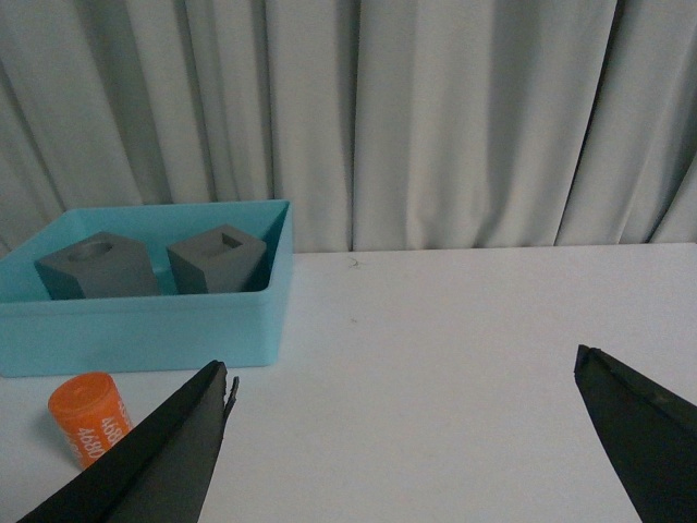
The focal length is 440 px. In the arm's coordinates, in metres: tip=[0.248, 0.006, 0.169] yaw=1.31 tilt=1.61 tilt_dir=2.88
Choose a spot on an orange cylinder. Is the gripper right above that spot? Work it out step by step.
Orange cylinder: pixel (88, 409)
Going straight down, the gripper lands: below the picture
Offset right in the picture: about -0.213 m
Offset up in the picture: about 0.161 m
Picture right, in the arm's axes = (cos(yaw), sin(yaw)) = (cos(1.31), sin(1.31)) = (0.258, 0.966)
Picture up, in the arm's axes = (-sin(yaw), cos(yaw)) = (-0.966, 0.258)
Move = offset right * picture right + offset up * picture up = -0.213 * (0.258, 0.966) + 0.161 * (-0.966, 0.258) = (-0.210, -0.164) m
Goal = tip + move = (0.248, 0.006) + (-0.210, -0.164) = (0.038, -0.158) m
Length of the move = sqrt((-0.210)^2 + (-0.164)^2) = 0.266 m
Lined up (within 0.02 m)? 0.266 >= 0.02, so no
